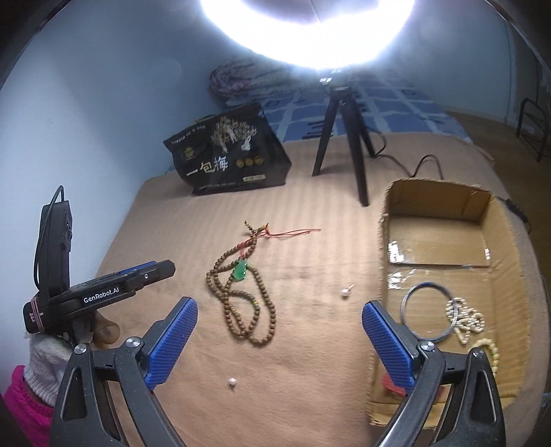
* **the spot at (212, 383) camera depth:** 210 millimetres.
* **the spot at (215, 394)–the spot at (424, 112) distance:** 832 millimetres.
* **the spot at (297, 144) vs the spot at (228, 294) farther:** The spot at (297, 144).
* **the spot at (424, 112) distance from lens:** 454 millimetres.
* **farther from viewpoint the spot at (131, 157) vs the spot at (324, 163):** The spot at (131, 157).
